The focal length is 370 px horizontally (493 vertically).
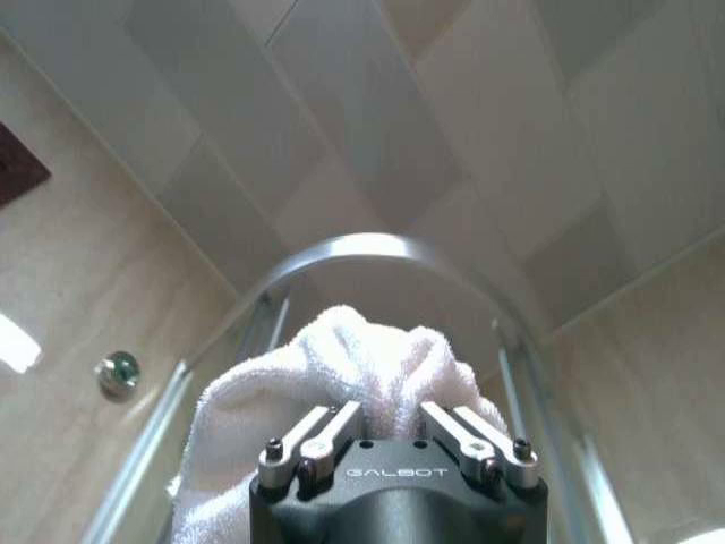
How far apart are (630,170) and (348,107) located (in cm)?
81.7

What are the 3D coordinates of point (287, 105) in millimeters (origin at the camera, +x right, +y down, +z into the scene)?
(-223, -363, 1042)

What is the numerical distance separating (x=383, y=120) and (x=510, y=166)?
1.246ft

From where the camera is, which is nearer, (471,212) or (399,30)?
(399,30)

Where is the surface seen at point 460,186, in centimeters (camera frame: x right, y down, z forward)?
(28.2, -20.3, 109.8)

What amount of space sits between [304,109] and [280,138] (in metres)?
0.10

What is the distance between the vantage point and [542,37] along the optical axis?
36.34 inches

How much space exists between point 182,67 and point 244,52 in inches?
7.56

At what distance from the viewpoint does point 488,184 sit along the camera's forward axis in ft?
3.57

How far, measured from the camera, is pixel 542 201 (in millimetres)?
1106

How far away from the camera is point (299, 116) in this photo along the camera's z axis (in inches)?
41.23

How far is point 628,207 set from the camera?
110.0 centimetres

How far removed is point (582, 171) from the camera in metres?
1.06

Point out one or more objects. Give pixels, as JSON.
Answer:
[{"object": "towel", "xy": [363, 351]}]

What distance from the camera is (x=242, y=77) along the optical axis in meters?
1.02

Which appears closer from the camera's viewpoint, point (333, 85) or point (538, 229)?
point (333, 85)

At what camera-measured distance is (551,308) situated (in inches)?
49.73
